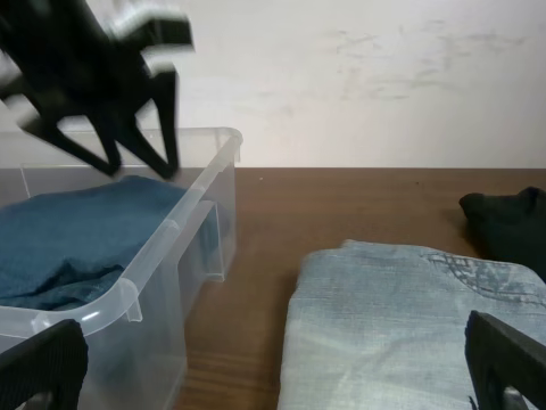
[request] I need the distance from the fingertips to the grey jeans @ (x=386, y=297). (Unit: millimetres)
[reply] Approx. 204 millimeters
